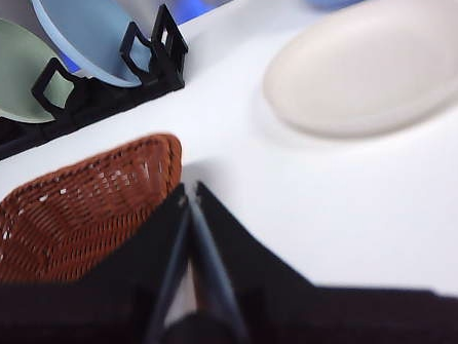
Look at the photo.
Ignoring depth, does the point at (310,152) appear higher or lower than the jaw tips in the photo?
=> higher
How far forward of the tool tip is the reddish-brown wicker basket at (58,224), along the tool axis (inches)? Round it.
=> roughly 11 in
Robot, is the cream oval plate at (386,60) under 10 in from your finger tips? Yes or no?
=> no
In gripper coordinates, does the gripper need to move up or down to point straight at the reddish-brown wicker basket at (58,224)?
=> down
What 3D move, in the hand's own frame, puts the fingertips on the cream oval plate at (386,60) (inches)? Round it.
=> 8 in to the right / 2 in down / 13 in forward
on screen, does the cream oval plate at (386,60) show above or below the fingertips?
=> above
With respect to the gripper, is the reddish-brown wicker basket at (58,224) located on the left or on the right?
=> left
